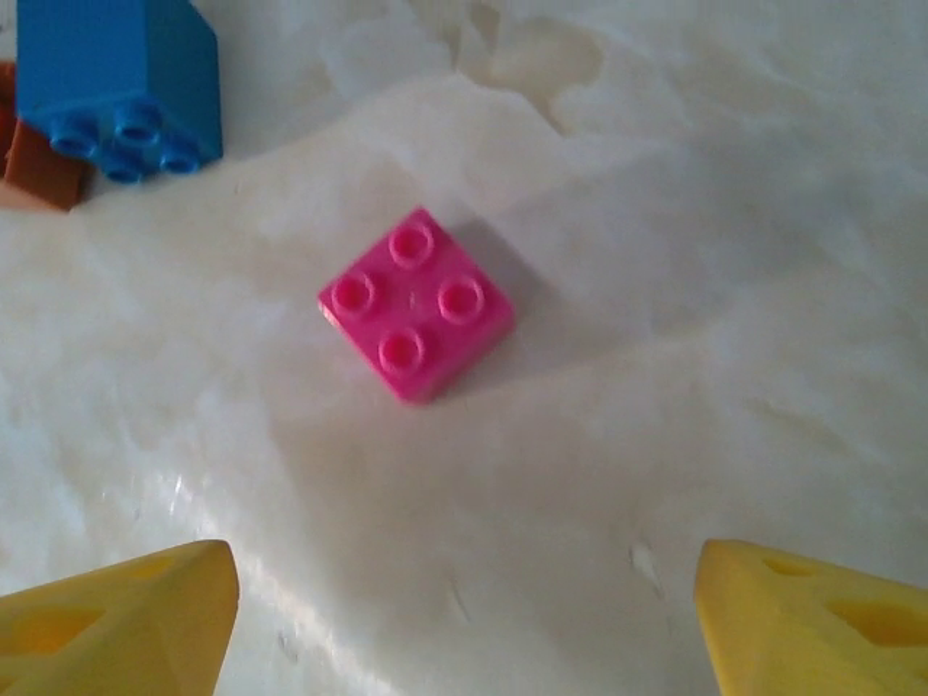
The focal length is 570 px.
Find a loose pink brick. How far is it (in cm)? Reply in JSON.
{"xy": [418, 303], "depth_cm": 12.2}
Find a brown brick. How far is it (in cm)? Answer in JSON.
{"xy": [35, 168], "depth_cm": 14.0}
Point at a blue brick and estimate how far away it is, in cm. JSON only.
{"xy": [125, 87], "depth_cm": 12.4}
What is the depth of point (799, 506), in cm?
12.6
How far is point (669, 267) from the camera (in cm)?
13.7
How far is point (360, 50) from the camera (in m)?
0.154
